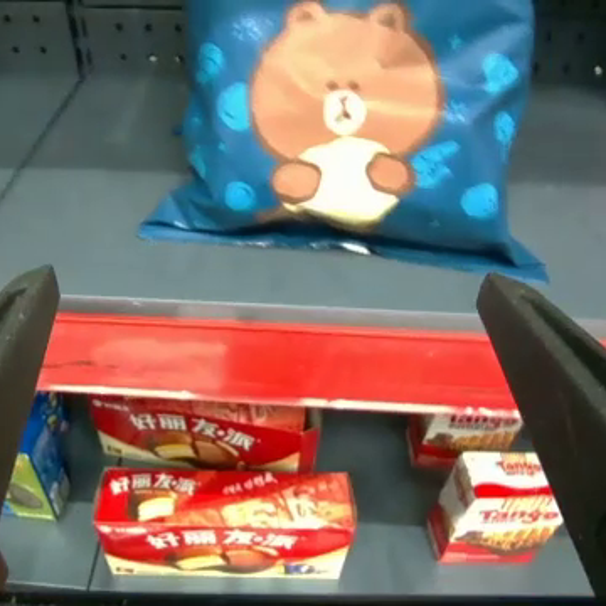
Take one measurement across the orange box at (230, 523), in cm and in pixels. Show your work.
Actual size: about 23.9 cm
Endpoints: (94, 520), (354, 527)
Apparent size = sqrt((354 - 94)^2 + (527 - 520)^2) = 260 px
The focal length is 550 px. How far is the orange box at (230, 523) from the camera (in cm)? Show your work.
Distance = focal length * actual size / apparent size = 550 * 23.9 / 260 = 50.6 cm
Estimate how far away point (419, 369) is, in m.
0.262
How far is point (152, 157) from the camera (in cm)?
37.0
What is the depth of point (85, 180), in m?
0.347
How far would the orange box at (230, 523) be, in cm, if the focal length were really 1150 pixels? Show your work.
Distance = focal length * actual size / apparent size = 1150 * 23.9 / 260 = 105.7 cm
